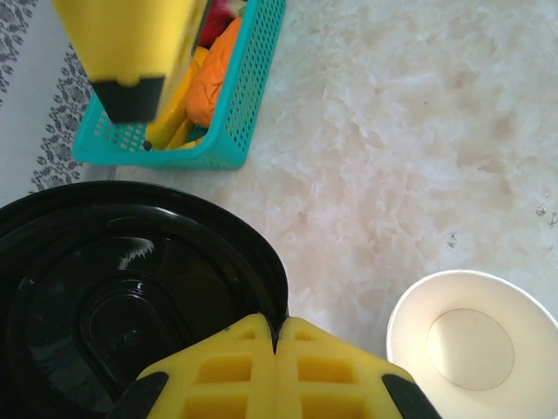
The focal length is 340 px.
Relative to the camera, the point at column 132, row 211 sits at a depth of 3.6 inches.
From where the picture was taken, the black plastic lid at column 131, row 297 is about 4.0 inches away.
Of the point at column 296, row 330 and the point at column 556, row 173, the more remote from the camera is the point at column 556, row 173.
